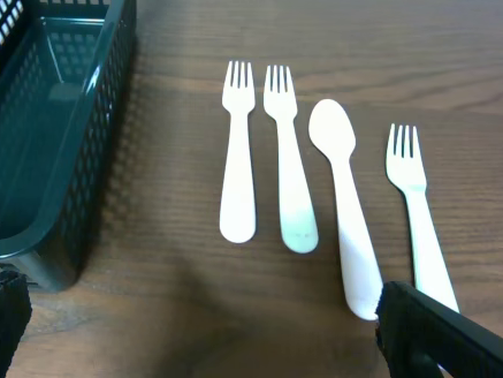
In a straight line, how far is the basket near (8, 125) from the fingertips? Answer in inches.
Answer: I estimate 9.6 inches.
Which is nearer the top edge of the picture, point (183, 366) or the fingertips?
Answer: The fingertips are nearer the top of the picture than point (183, 366).
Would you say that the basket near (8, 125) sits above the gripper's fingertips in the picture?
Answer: Yes.
